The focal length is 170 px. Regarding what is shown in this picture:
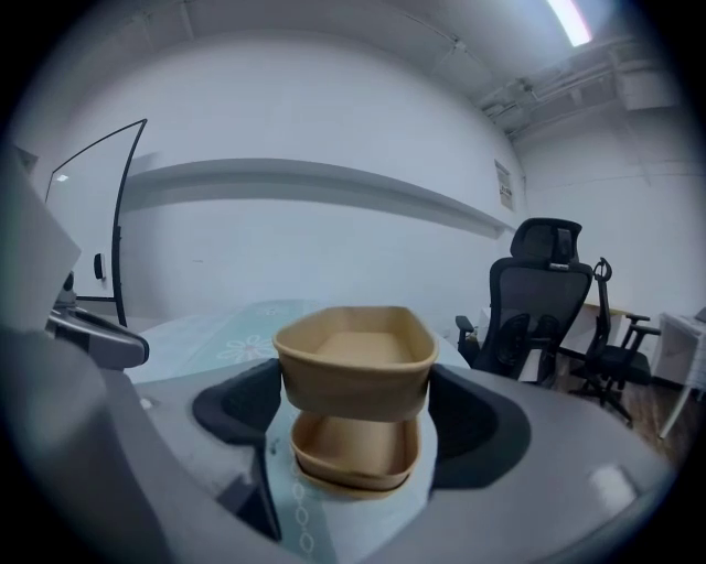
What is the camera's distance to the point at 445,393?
66 millimetres

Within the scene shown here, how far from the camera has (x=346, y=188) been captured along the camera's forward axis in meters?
0.976

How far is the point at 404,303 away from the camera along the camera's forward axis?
1193 mm

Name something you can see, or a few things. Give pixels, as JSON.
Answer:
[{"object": "tan oval plastic container", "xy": [353, 358]}]

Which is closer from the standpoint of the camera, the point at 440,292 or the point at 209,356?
the point at 209,356

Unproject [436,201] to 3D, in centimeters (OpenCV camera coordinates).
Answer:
(66.2, -63.5, 117.6)

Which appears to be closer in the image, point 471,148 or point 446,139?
point 446,139

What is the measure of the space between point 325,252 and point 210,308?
0.763 m

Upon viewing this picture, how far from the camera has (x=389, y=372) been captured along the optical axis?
0.067m

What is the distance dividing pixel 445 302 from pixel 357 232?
972 mm

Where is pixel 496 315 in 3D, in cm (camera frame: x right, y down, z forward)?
(61.1, 15.1, 57.1)

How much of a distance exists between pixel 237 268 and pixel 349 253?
25.83 inches

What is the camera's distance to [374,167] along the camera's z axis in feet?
2.807

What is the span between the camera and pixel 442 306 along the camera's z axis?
4.387ft

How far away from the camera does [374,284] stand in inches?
43.13

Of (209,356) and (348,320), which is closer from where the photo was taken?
(348,320)

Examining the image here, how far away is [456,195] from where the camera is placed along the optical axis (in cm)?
109.6

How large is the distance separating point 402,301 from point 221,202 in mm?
1326
